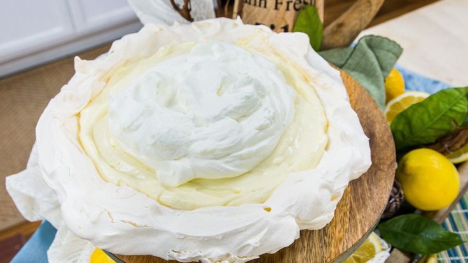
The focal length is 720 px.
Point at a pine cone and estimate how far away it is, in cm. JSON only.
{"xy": [393, 200], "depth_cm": 69.7}
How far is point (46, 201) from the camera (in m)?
0.69
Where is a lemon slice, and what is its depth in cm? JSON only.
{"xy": [403, 103], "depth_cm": 79.6}
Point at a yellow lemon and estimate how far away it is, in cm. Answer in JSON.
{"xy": [428, 179], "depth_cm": 69.8}
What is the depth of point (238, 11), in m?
0.80
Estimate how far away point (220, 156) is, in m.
0.57
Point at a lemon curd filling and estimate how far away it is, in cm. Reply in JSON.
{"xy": [236, 173], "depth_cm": 57.5}
